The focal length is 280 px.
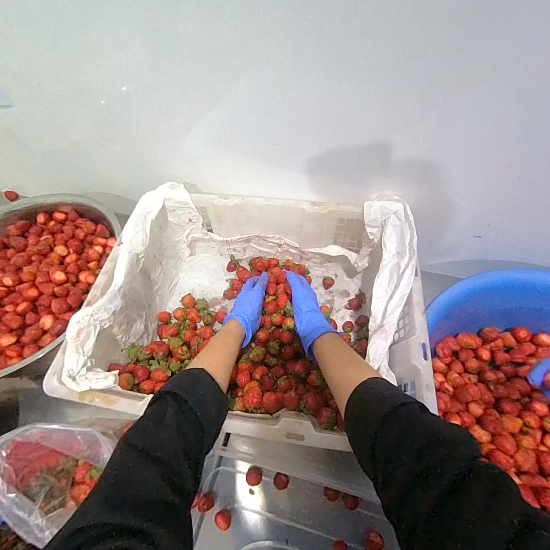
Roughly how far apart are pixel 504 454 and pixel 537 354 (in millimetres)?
199

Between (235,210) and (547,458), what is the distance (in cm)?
59.0

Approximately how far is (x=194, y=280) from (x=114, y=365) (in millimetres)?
225

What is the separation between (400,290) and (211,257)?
0.398 meters

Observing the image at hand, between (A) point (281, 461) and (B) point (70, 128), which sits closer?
(A) point (281, 461)

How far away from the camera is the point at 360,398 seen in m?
0.296

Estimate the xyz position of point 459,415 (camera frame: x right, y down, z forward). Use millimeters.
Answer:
(270, 206, 407)

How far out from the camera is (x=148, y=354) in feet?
1.502

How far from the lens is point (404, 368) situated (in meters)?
0.363

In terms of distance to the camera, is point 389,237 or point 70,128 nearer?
point 389,237

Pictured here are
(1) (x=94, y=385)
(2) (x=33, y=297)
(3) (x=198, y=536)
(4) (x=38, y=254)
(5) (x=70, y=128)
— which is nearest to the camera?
(1) (x=94, y=385)

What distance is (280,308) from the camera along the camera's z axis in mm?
479

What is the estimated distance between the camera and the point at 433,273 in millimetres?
602

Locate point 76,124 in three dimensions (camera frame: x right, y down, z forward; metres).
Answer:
(-0.536, -0.405, 0.747)

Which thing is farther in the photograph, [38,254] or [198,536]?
[38,254]

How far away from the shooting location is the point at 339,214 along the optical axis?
1.539ft

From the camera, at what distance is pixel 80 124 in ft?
2.457

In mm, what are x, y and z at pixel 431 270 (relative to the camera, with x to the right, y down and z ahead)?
(340, -10, 604)

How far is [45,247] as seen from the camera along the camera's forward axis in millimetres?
571

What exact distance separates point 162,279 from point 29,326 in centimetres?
22.0

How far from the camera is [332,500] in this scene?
0.398 m

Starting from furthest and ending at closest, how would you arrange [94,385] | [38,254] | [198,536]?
[38,254]
[198,536]
[94,385]

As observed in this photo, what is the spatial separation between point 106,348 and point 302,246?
37.5cm
